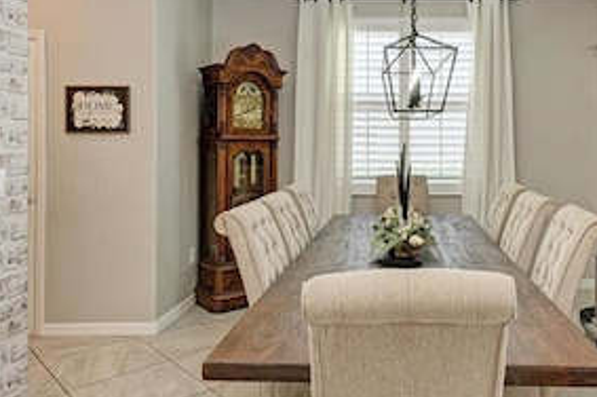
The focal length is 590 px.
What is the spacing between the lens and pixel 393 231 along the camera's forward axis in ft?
8.08

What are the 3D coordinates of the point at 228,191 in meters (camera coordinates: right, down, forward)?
(-0.50, -0.08, 4.75)

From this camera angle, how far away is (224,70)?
181 inches

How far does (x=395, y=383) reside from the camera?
143cm

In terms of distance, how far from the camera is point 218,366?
64.9 inches

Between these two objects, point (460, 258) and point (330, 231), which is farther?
point (330, 231)

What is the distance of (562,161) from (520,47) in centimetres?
106

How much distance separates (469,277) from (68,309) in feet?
11.8

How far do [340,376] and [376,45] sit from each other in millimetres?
4065

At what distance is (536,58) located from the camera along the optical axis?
479cm

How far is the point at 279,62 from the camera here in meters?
5.15

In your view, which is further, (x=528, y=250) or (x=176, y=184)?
(x=176, y=184)

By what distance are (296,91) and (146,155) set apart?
1.46 metres

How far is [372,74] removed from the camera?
5078 millimetres

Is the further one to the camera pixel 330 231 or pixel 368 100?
pixel 368 100

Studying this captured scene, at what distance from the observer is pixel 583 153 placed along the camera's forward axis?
481 centimetres

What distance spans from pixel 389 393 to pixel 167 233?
3173 millimetres

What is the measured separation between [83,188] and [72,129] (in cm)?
40

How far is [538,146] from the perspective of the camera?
15.9ft

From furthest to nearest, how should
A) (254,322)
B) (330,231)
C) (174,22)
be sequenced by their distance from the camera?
(174,22), (330,231), (254,322)

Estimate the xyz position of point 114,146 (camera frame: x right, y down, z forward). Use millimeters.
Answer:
(-1172, -365, 4169)

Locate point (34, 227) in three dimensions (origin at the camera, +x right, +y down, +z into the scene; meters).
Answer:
(-1.68, 0.16, 4.28)

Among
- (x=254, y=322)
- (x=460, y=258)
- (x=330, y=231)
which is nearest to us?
(x=254, y=322)
